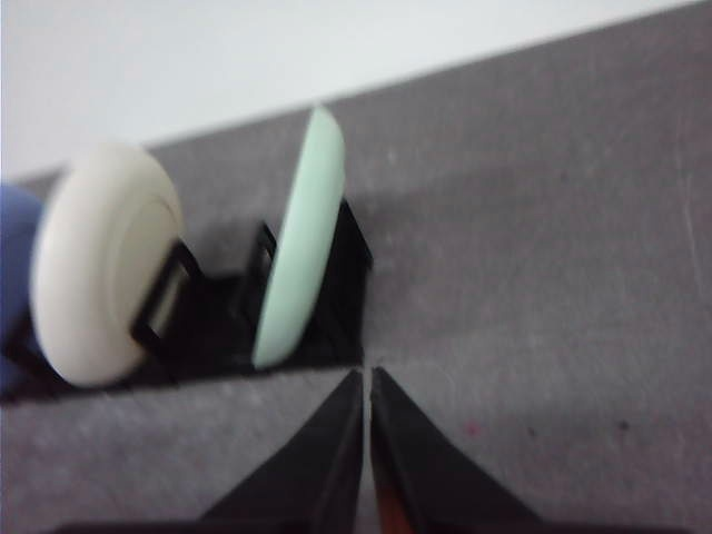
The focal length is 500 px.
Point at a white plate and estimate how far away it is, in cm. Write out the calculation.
Position in the image: (112, 221)
Endpoints: (63, 377), (136, 148)
Span in pixels = sqrt((136 - 63)**2 + (377 - 148)**2) = 240 px
Physical span ~ 18.3 cm
Depth = focal length * physical span / span in pixels = 500 * 18.3 / 240 = 38.1 cm
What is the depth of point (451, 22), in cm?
67.7
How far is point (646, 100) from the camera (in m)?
0.518
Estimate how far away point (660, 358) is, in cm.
32.5
